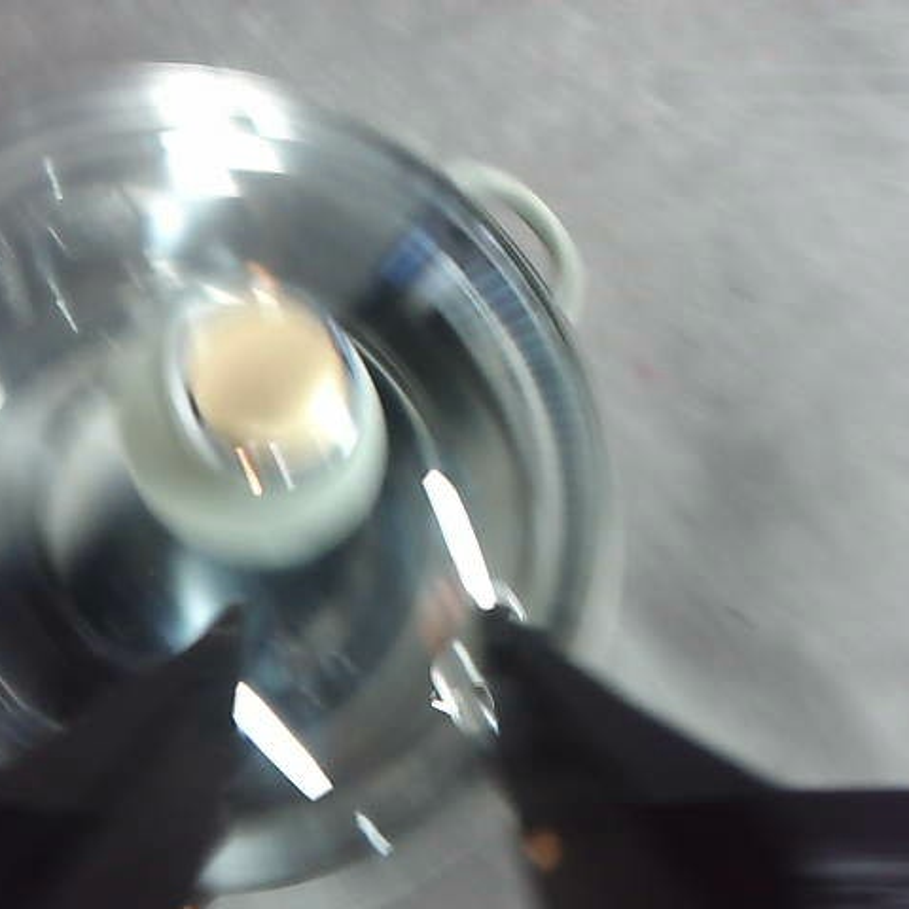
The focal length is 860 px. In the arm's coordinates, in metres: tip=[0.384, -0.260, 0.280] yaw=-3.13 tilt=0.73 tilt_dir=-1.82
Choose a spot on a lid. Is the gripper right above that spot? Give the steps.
Lid: at (154, 351)
Going straight down, the gripper lands at: (232, 729)
Gap right in the image ≈ -0.038 m
Gap up in the image ≈ 0.085 m
Image right, in the arm's axes = (cos(yaw), sin(yaw)) = (cos(-3.13), sin(-3.13)) = (-1.000, -0.012)
Image up, in the arm's axes = (-sin(yaw), cos(yaw)) = (0.012, -1.000)
Move = gap right × image right + gap up × image up = -0.038 × (-1.000, -0.012) + 0.085 × (0.012, -1.000) = (0.039, -0.085) m
Goal = tip + move = (0.384, -0.260) + (0.039, -0.085) = (0.423, -0.345) m
Distance to move = √(0.039² + (-0.085)²) = 0.094 m
Lined up (within 0.02 m)? 0.094 ≥ 0.02, so no
